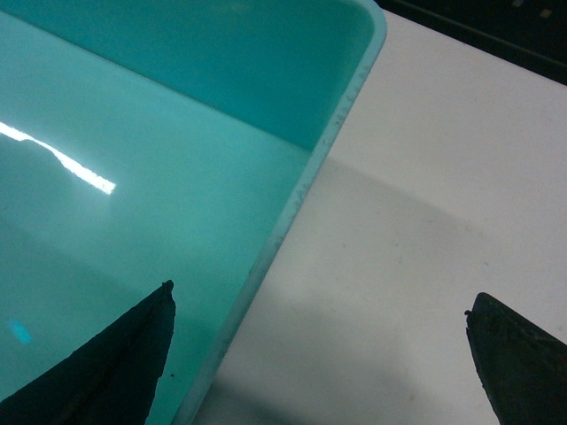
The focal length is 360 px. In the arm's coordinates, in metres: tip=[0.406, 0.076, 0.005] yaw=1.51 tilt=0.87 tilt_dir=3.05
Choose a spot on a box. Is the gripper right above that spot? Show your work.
Box: at (301, 196)
Going straight down, the gripper lands at: (302, 319)
Error right in the picture: about -0.007 m
Error up in the picture: about 0.025 m
Picture right, in the arm's axes = (cos(yaw), sin(yaw)) = (cos(1.51), sin(1.51)) = (0.061, 0.998)
Picture up, in the arm's axes = (-sin(yaw), cos(yaw)) = (-0.998, 0.061)
Move = error right * picture right + error up * picture up = -0.007 * (0.061, 0.998) + 0.025 * (-0.998, 0.061) = (-0.025, -0.005) m
Goal = tip + move = (0.406, 0.076) + (-0.025, -0.005) = (0.381, 0.071) m
Length of the move = sqrt((-0.025)^2 + (-0.005)^2) = 0.025 m
Lined up (within 0.02 m)? 0.025 >= 0.02, so no
